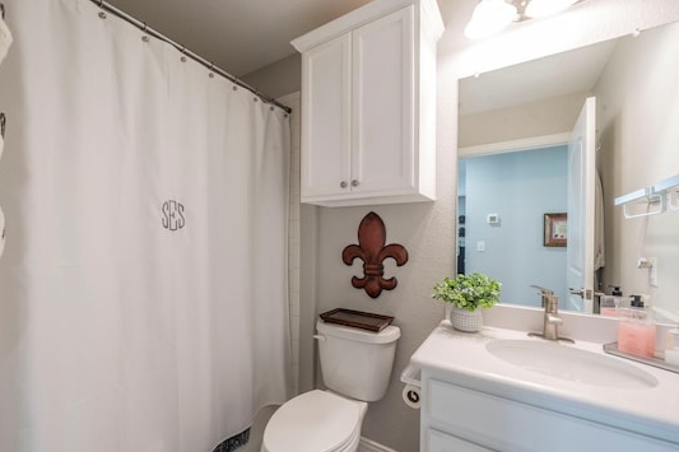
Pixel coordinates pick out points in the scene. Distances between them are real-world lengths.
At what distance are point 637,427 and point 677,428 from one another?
0.22 feet

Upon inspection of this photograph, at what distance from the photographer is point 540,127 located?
1.28 meters

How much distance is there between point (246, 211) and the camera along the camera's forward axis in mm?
1499

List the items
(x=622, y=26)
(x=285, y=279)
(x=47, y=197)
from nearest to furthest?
(x=47, y=197)
(x=622, y=26)
(x=285, y=279)

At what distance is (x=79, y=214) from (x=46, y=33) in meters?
0.54

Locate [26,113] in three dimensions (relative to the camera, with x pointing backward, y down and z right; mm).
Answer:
(-789, -318, -900)

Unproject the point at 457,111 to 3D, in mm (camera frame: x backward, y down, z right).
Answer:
(-1399, -512, 525)

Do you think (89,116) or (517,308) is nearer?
(89,116)

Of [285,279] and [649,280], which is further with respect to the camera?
[285,279]

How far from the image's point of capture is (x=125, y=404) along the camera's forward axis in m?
0.95

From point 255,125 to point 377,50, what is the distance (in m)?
0.70

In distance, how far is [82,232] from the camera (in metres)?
0.88

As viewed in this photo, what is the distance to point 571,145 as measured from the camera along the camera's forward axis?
121 cm

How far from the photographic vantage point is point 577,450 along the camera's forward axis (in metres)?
0.73

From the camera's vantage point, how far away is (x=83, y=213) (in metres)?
0.89

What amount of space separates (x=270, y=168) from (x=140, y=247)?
2.68 ft

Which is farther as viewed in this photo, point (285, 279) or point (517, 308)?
point (285, 279)

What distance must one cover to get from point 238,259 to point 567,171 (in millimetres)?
1458

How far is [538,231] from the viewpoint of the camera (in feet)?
4.12

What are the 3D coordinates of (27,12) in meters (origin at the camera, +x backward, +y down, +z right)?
(-0.80, -0.61, -0.89)

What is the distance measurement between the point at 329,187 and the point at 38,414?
4.10ft

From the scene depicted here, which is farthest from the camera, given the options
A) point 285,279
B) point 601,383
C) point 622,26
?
point 285,279

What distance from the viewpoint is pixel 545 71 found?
1.27m
